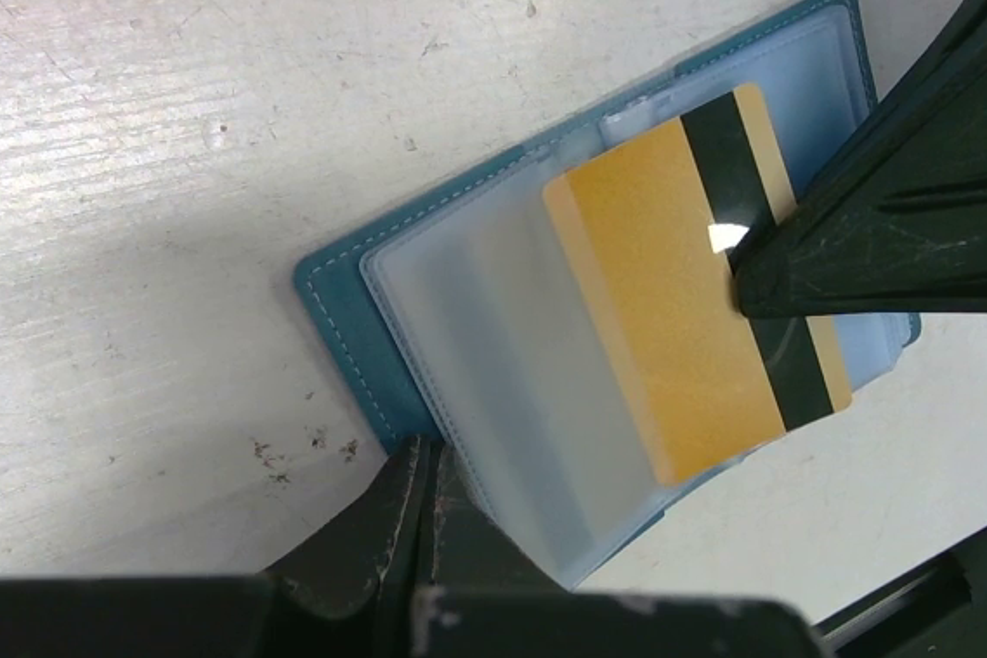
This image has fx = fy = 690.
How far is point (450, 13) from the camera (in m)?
0.138
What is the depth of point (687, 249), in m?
0.158
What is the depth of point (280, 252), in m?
0.135
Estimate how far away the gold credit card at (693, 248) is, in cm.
16.8
